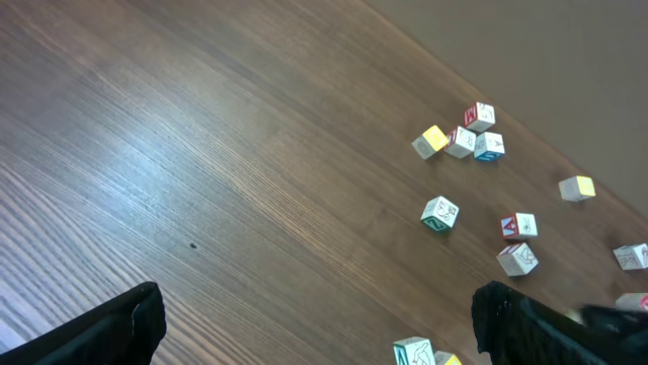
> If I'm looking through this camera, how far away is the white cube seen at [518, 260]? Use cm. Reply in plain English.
The estimated depth of the white cube seen at [518, 260] from the camera is 41 cm.
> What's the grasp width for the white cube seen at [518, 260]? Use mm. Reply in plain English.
Width-wise, the white cube seen at [518, 260] comes in at 40 mm.
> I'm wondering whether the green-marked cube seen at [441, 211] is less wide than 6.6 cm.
Yes.
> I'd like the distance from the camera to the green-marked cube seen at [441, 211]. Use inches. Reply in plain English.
The distance between the lens and the green-marked cube seen at [441, 211] is 16 in.
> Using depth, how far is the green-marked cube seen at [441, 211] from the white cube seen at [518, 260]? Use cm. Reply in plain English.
The distance from the green-marked cube seen at [441, 211] to the white cube seen at [518, 260] is 12 cm.
